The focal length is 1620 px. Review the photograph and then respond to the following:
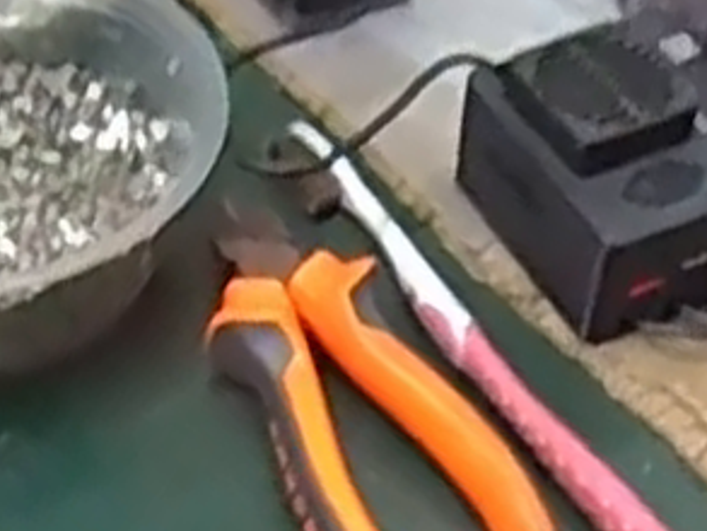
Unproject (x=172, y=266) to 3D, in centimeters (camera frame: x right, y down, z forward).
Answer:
(-5.2, 0.0, 46.6)

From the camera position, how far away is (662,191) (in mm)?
443

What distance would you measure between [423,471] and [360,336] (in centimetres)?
3.9

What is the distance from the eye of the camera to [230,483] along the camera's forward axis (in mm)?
435

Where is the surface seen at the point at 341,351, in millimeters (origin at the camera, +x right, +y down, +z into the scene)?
(-3, 23, 435)

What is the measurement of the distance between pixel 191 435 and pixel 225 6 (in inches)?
6.74

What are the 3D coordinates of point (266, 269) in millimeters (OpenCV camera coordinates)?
(-25, 1, 456)

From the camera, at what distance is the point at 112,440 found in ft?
1.47

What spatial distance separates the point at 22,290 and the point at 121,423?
0.213 ft

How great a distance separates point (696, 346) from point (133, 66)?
183 mm

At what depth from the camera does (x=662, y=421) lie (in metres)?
0.45

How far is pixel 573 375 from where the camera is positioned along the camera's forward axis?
459mm

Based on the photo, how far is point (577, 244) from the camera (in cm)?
44.1

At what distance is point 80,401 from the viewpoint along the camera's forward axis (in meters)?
0.46

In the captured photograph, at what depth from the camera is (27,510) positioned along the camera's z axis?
42.7 centimetres

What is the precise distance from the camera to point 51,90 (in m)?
0.49
